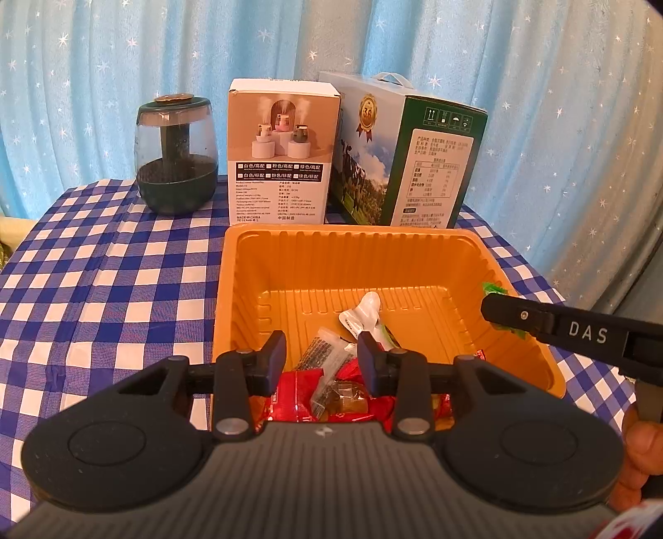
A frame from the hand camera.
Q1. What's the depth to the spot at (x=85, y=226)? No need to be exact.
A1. It's roughly 36 centimeters from the lens.

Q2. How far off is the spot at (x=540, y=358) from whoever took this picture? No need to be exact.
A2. Looks like 21 centimeters.

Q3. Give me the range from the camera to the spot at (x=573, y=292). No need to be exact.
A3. The spot at (x=573, y=292) sits about 91 centimeters away.

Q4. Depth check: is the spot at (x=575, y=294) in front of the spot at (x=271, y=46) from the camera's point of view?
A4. No

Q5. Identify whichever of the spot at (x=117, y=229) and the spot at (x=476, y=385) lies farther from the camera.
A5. The spot at (x=117, y=229) is the farther one.

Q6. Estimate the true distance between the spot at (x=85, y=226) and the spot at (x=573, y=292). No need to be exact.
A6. Around 145 centimeters, point to point.

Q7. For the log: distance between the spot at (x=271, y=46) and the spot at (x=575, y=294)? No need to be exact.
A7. Roughly 130 centimeters.

